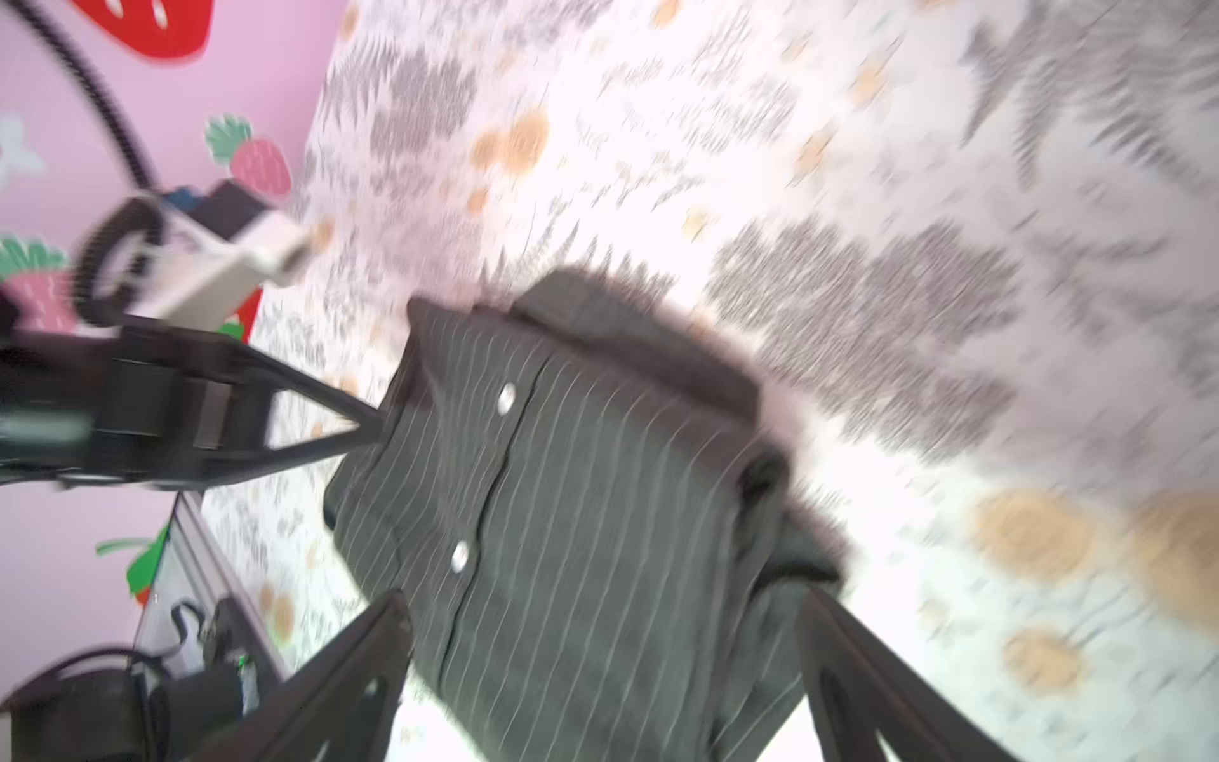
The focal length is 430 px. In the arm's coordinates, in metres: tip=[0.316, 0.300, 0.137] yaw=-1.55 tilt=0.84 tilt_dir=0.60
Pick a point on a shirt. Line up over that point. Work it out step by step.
Shirt: at (594, 515)
Spot straight below the gripper: (717, 548)
Error right in the picture ≈ -0.061 m
Error up in the picture ≈ 0.009 m
Picture right, in the arm's axes = (cos(yaw), sin(yaw)) = (cos(-1.55), sin(-1.55)) = (0.021, -1.000)
Picture up, in the arm's axes = (-sin(yaw), cos(yaw)) = (1.000, 0.021)
Move = error right * picture right + error up * picture up = -0.061 * (0.021, -1.000) + 0.009 * (1.000, 0.021) = (0.008, 0.061) m
Target = tip + move = (0.316, 0.300) + (0.008, 0.061) = (0.324, 0.361) m
Length of the move = sqrt(0.008^2 + 0.061^2) = 0.062 m
Lined up to begin with (within 0.02 m)? 0.062 >= 0.02, so no
